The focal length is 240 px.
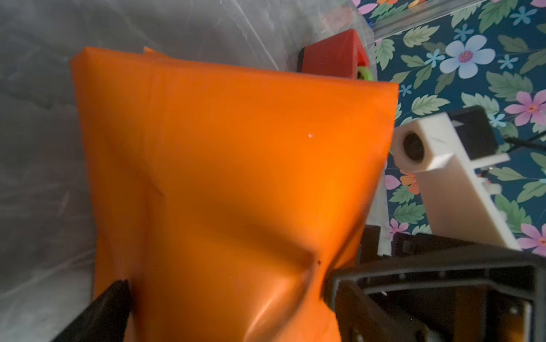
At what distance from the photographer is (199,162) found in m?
0.083

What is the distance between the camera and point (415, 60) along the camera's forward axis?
65.2 centimetres

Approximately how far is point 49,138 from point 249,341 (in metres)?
0.122

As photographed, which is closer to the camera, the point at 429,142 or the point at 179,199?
the point at 179,199

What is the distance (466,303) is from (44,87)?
8.23 inches

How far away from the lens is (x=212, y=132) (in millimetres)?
84

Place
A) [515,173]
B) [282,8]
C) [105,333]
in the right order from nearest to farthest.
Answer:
[105,333], [282,8], [515,173]

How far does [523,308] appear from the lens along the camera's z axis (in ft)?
0.337

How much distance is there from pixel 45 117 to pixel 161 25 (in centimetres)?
9.4

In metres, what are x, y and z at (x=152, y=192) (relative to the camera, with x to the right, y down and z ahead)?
(-0.041, 0.007, 0.078)

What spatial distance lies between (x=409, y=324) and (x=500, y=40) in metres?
0.674

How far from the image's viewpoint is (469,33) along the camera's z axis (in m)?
0.594

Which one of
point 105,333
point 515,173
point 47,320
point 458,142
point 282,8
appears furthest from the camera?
point 515,173

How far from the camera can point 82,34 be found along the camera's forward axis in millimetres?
115

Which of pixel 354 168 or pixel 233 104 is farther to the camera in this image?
pixel 354 168

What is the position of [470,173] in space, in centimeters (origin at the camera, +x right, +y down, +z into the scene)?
(10.4, 0.1, 14.9)

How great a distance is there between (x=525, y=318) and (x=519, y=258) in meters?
0.020

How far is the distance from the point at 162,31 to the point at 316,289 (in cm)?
17.2

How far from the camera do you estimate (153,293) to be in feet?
0.265

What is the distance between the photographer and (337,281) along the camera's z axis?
0.359 feet

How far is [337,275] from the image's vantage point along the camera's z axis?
11.0cm

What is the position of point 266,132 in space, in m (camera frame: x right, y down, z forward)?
(-0.003, -0.014, 0.093)
